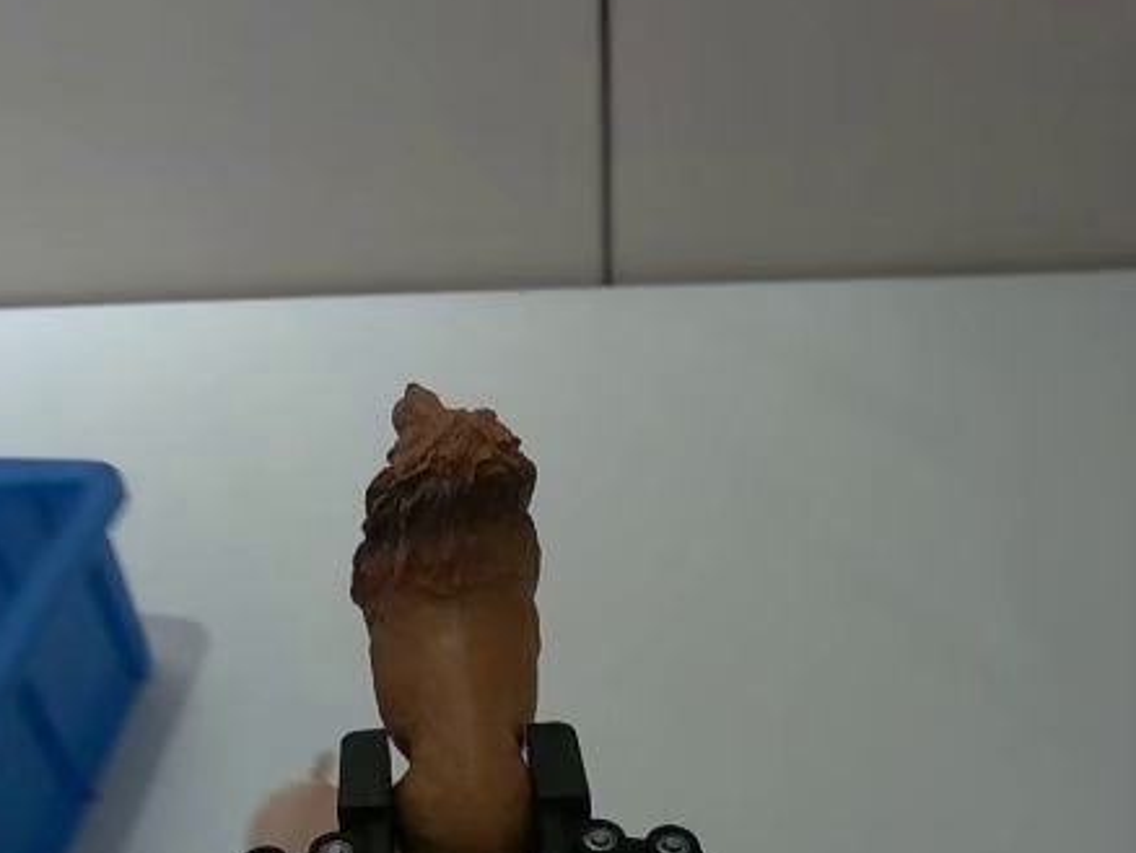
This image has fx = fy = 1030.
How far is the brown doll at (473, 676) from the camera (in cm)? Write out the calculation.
Actual span ~ 2.6 cm
Edge pixels: (372, 676), (538, 676)
Span in pixels = 538 - 372 = 166 px
Depth = focal length * actual span / span in pixels = 1030 * 2.6 / 166 = 16.1 cm
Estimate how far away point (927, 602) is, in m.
0.325
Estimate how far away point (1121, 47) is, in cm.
41.6
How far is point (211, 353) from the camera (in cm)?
50.4
